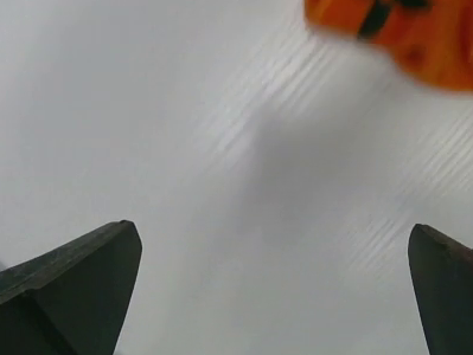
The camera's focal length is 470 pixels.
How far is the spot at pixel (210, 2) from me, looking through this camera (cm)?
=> roughly 26.3 centimeters
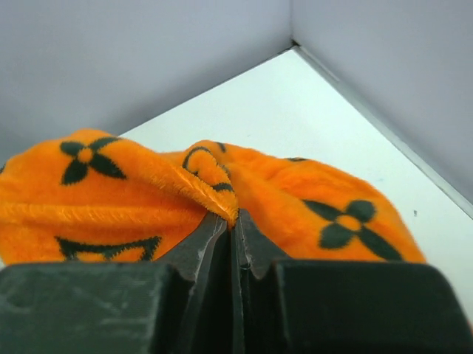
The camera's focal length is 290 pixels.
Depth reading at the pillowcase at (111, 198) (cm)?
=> roughly 16.4 centimeters
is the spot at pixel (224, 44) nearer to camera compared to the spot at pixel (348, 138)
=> no
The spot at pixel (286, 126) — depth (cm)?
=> roughly 67.3 centimeters
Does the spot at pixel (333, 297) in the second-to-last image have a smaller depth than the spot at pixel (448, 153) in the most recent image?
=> yes
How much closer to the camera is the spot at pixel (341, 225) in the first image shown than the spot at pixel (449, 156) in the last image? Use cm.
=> 25.1 centimeters
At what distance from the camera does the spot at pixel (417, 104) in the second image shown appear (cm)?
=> roughly 53.4 centimeters
